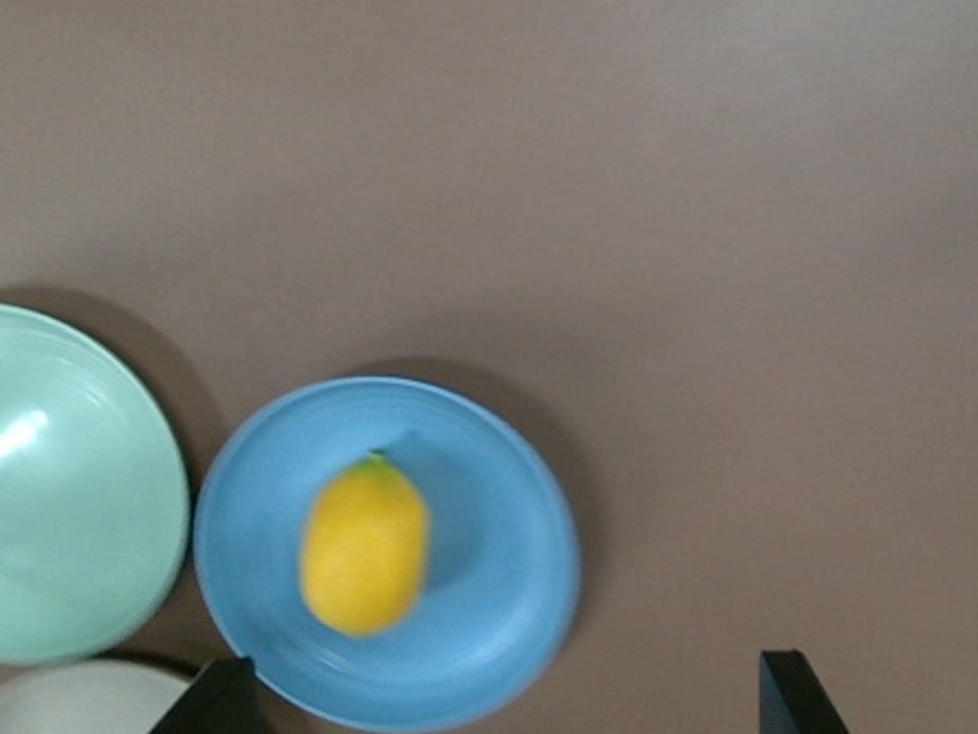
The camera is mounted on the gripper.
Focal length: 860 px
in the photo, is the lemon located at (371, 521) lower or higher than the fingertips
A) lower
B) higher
B) higher
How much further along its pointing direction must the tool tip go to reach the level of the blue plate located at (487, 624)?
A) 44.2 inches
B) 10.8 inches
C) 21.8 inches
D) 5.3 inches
B) 10.8 inches
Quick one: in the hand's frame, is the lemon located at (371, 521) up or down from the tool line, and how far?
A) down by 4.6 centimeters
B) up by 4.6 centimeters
A) down by 4.6 centimeters
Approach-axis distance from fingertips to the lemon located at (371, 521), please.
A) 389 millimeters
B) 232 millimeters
B) 232 millimeters
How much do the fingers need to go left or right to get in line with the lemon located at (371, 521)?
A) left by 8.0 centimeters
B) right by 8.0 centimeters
A) left by 8.0 centimeters
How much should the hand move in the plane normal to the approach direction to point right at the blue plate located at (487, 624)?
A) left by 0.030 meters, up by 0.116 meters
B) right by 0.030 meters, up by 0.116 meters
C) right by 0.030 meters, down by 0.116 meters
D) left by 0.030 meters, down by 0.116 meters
D) left by 0.030 meters, down by 0.116 meters
